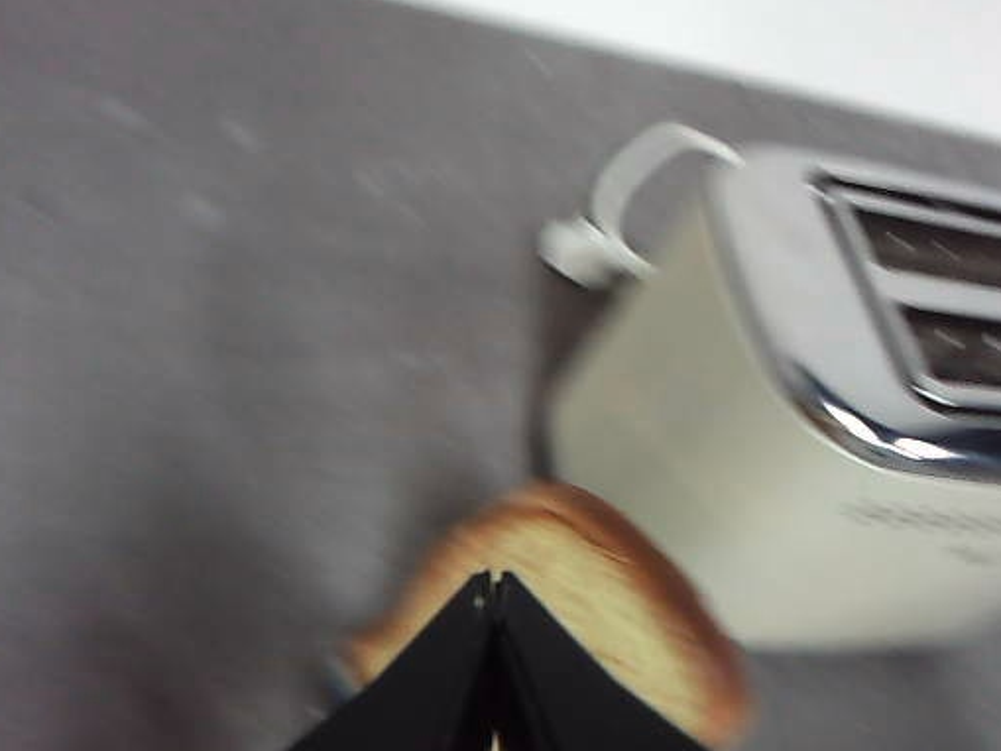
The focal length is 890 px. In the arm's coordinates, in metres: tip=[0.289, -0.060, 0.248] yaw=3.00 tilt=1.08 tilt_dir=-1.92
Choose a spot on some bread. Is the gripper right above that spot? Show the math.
Bread: at (606, 590)
Going straight down, the gripper lands: below the picture
Offset right in the picture ≈ 0.073 m
Offset up in the picture ≈ 0.065 m
Picture right, in the arm's axes = (cos(yaw), sin(yaw)) = (cos(3.00), sin(3.00)) = (-0.990, 0.141)
Picture up, in the arm's axes = (-sin(yaw), cos(yaw)) = (-0.141, -0.990)
Move = offset right × picture right + offset up × picture up = 0.073 × (-0.990, 0.141) + 0.065 × (-0.141, -0.990) = (-0.081, -0.054) m
Target = tip + move = (0.289, -0.060) + (-0.081, -0.054) = (0.208, -0.114) m
Distance to move = √((-0.081)² + (-0.054)²) = 0.097 m
Lined up (within 0.02 m)? 0.097 ≥ 0.02, so no
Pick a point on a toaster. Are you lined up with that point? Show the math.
Toaster: at (791, 461)
Going straight down, the gripper lands: below the picture
Offset right in the picture ≈ 0.130 m
Offset up in the picture ≈ 0.108 m
Picture right, in the arm's axes = (cos(yaw), sin(yaw)) = (cos(3.00), sin(3.00)) = (-0.990, 0.141)
Picture up, in the arm's axes = (-sin(yaw), cos(yaw)) = (-0.141, -0.990)
Move = offset right × picture right + offset up × picture up = 0.130 × (-0.990, 0.141) + 0.108 × (-0.141, -0.990) = (-0.144, -0.089) m
Target = tip + move = (0.289, -0.060) + (-0.144, -0.089) = (0.145, -0.149) m
Distance to move = √((-0.144)² + (-0.089)²) = 0.169 m
Lined up (within 0.02 m)? 0.169 ≥ 0.02, so no
